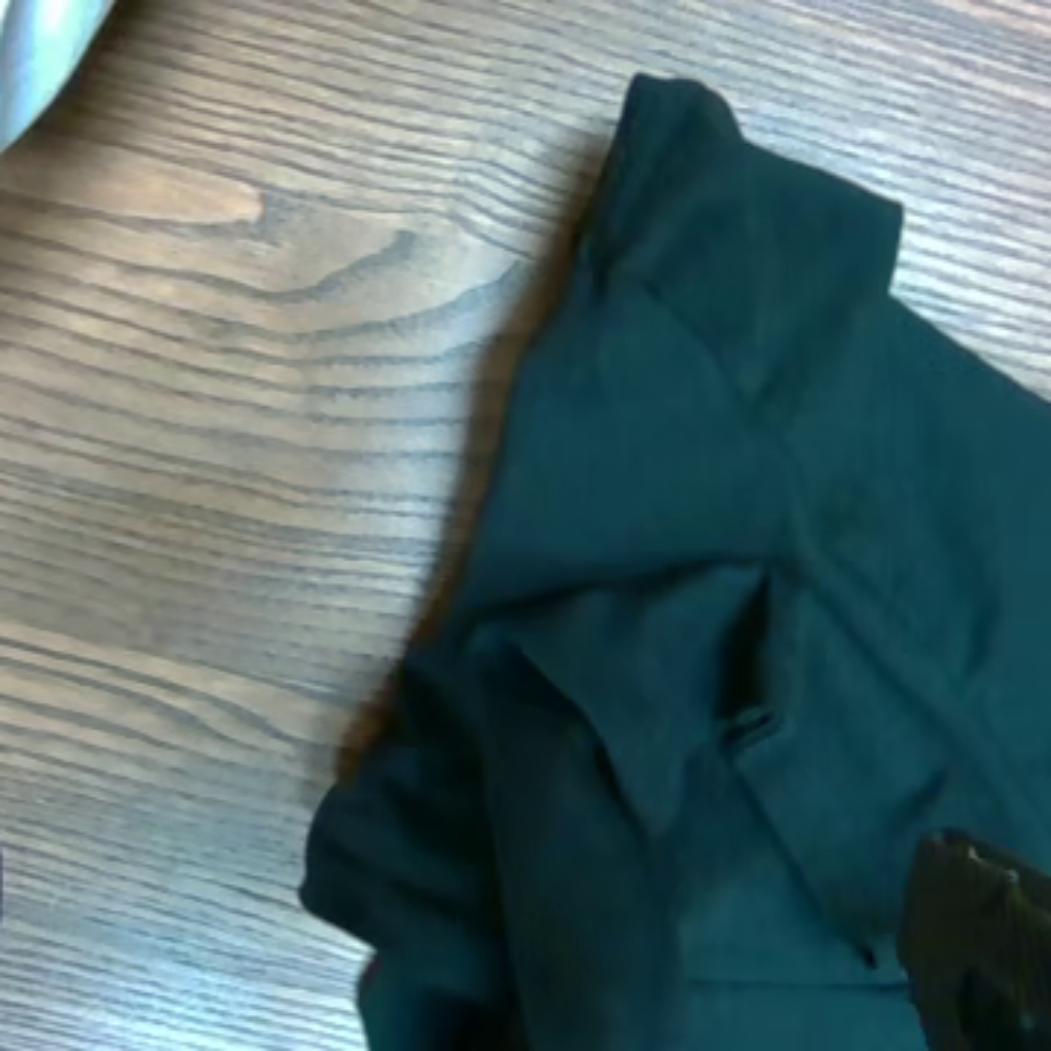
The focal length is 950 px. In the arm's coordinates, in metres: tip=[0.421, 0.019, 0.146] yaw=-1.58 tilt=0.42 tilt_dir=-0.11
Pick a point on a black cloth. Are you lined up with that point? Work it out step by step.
Black cloth: at (851, 623)
Where the gripper would land: (424, 635)
Offset right in the picture ≈ 0.111 m
Offset up in the picture ≈ 0.004 m
Picture right, in the arm's axes = (cos(yaw), sin(yaw)) = (cos(-1.58), sin(-1.58)) = (-0.009, -1.000)
Picture up, in the arm's axes = (-sin(yaw), cos(yaw)) = (1.000, -0.009)
Move = offset right · picture right + offset up · picture up = 0.111 · (-0.009, -1.000) + 0.004 · (1.000, -0.009) = (0.003, -0.111) m
Goal = tip + move = (0.421, 0.019) + (0.003, -0.111) = (0.424, -0.092) m
Distance to move = √(0.003² + (-0.111)²) = 0.111 m
Lined up (within 0.02 m)? 0.111 ≥ 0.02, so no
